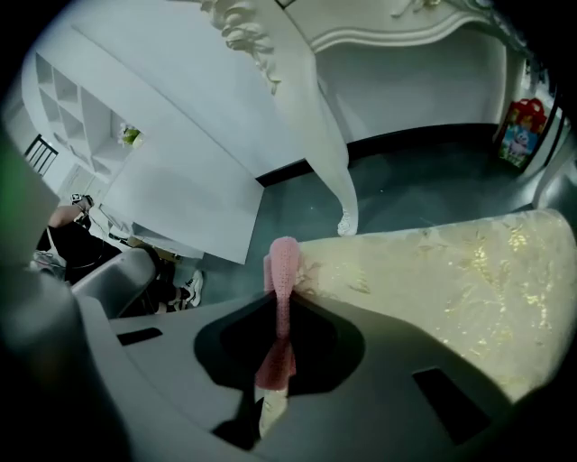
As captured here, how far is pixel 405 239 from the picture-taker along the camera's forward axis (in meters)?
0.079

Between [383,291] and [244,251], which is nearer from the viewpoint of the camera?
[383,291]

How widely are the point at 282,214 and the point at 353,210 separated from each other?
43.7 cm

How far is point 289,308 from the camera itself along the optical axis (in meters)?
0.097

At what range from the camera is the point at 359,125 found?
492 mm

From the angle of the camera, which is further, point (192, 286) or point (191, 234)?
point (192, 286)

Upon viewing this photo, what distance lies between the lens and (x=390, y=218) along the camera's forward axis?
447mm

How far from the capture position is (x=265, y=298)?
93 mm

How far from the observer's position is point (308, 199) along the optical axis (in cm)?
70.8

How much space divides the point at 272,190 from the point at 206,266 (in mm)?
812

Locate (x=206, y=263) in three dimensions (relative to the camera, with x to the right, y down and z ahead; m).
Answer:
(-0.694, 0.308, 1.032)

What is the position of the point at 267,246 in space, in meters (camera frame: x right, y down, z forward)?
(-0.113, 0.110, 0.734)

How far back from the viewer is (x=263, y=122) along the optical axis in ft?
1.812

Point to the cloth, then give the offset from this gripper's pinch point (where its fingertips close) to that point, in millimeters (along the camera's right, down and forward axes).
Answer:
(281, 270), offset (2, -19, -4)

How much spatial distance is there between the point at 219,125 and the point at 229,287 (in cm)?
92.8

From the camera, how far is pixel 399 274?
2.88 inches

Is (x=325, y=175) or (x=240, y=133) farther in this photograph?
(x=240, y=133)

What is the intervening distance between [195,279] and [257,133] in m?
1.221
